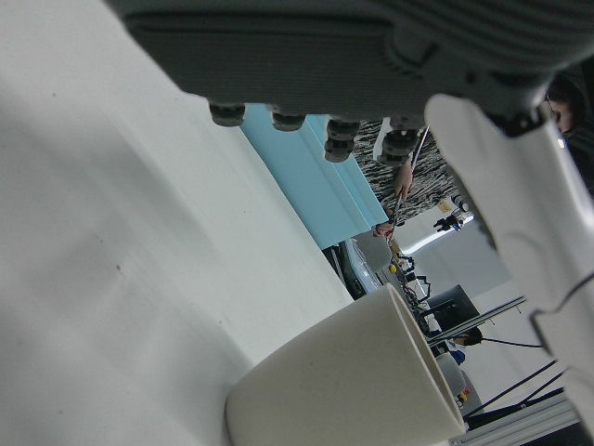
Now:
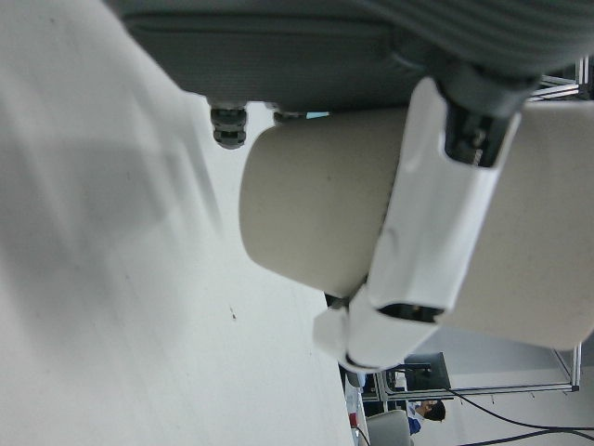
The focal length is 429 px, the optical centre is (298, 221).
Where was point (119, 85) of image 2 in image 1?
[247, 319]
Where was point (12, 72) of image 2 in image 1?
[231, 374]
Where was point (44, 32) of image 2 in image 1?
[223, 333]
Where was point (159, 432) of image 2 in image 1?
out of view
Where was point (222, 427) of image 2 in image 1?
out of view
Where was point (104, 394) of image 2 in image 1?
out of view
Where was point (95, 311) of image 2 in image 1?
out of view
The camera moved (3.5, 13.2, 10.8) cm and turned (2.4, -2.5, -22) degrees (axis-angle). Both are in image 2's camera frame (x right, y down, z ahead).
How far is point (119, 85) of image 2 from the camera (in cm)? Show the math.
Same point in image 1: (247, 319)
Lens distortion: small
Without the rotation = (247, 319) rotated by (-2.4, 2.5, 22) degrees = (229, 314)
Shift in y = 314 − 85 = 229 px
Pixels from centre = 314 − 221 = 93 px
Depth = (focal length × move down − pixels from centre × move ahead) / shift = (429 × 13.2 − 93 × 10.8) / 229 = (5662.8 − 1004.4) / 229 = 4658.4 / 229 = 20.3 cm
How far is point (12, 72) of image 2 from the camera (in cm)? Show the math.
Same point in image 1: (231, 374)
Lens distortion: small
Without the rotation = (231, 374) rotated by (-2.4, 2.5, 22) degrees = (193, 360)
Shift in y = 360 − 72 = 288 px
Pixels from centre = 360 − 221 = 139 px
Depth = (focal length × move down − pixels from centre × move ahead) / shift = (429 × 13.2 − 139 × 10.8) / 288 = (5662.8 − 1501.2) / 288 = 4161.6 / 288 = 14.5 cm
